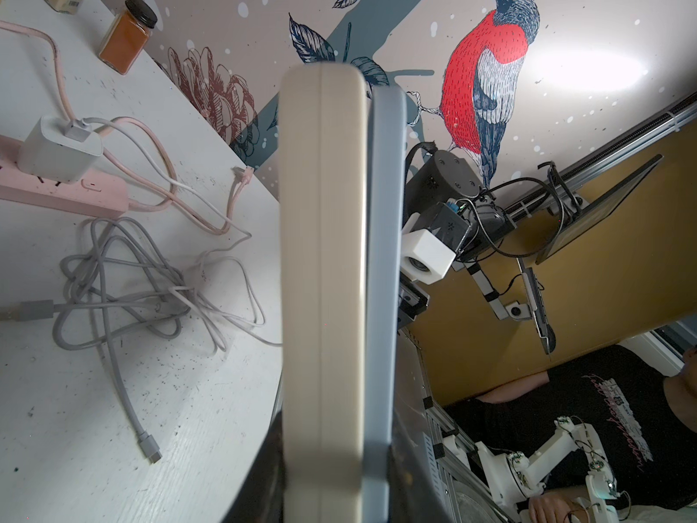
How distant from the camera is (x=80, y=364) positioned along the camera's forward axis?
249 millimetres

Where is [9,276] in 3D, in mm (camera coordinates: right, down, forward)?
(-294, 12, 234)

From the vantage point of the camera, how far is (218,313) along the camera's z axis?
0.404 m

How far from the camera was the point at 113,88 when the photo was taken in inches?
17.43

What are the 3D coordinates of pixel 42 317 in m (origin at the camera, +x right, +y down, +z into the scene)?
(-0.265, 0.045, 0.236)

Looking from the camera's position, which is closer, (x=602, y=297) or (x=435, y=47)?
(x=435, y=47)

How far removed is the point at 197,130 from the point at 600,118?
0.899m

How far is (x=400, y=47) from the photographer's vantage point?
63.9 centimetres

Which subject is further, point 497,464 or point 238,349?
point 497,464

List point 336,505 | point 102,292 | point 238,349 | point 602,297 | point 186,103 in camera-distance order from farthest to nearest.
point 602,297 → point 186,103 → point 238,349 → point 102,292 → point 336,505

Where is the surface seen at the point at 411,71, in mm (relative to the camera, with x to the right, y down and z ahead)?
(139, -399, 663)

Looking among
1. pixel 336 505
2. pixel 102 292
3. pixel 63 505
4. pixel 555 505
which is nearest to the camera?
pixel 336 505

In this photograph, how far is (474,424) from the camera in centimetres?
122.3

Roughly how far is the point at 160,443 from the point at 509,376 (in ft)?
4.281

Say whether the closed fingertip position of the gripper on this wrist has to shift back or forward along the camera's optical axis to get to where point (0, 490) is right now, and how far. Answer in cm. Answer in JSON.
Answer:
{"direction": "forward", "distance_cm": 8.6}

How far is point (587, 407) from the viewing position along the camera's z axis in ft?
3.593

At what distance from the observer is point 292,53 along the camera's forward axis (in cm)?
64.3

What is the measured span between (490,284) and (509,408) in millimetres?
607

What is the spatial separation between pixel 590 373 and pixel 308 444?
1447 mm

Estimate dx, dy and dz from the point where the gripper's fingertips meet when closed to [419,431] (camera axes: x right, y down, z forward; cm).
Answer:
(17.8, 34.3, 65.1)

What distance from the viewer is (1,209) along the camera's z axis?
0.251m

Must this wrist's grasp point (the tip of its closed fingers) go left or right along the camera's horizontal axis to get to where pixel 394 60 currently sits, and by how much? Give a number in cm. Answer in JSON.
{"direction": "right", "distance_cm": 10.6}

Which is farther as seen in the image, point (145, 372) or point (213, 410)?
point (213, 410)

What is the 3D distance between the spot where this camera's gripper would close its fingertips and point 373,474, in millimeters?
30

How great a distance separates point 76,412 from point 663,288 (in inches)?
57.87

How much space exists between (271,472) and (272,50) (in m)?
0.769

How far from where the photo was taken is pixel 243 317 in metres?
0.444
